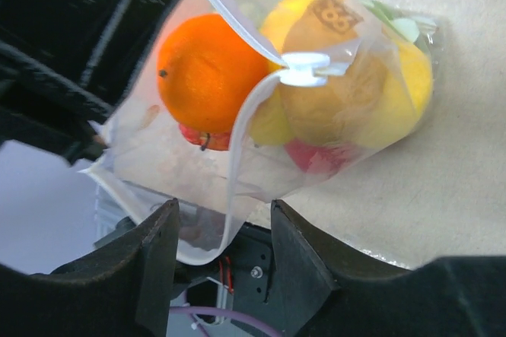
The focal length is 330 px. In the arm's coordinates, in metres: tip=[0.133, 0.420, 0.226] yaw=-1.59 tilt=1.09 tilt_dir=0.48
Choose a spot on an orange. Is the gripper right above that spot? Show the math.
Orange: at (212, 68)
Where the gripper would land: (382, 201)
Error right in the picture ≈ -0.031 m
Error up in the picture ≈ 0.081 m
Picture right, in the arm's axes = (cos(yaw), sin(yaw)) = (cos(-1.59), sin(-1.59)) = (-0.019, -1.000)
Picture up, in the arm's axes = (-sin(yaw), cos(yaw)) = (1.000, -0.019)
Move = error right · picture right + error up · picture up = -0.031 · (-0.019, -1.000) + 0.081 · (1.000, -0.019) = (0.082, 0.029) m
New position = tip + move = (0.133, 0.420) + (0.082, 0.029) = (0.215, 0.449) m
Length of the move = √(0.082² + 0.029²) = 0.087 m
Lined up (within 0.02 m)? 0.087 ≥ 0.02, so no
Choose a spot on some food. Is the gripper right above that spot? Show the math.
Food: at (396, 116)
Where the gripper would land: (382, 201)
Error right in the picture ≈ 0.044 m
Error up in the picture ≈ 0.057 m
Picture right, in the arm's axes = (cos(yaw), sin(yaw)) = (cos(-1.59), sin(-1.59)) = (-0.019, -1.000)
Picture up, in the arm's axes = (-sin(yaw), cos(yaw)) = (1.000, -0.019)
Move = error right · picture right + error up · picture up = 0.044 · (-0.019, -1.000) + 0.057 · (1.000, -0.019) = (0.056, -0.045) m
New position = tip + move = (0.133, 0.420) + (0.056, -0.045) = (0.189, 0.375) m
Length of the move = √(0.056² + (-0.045)²) = 0.072 m
Lined up (within 0.02 m)? 0.072 ≥ 0.02, so no
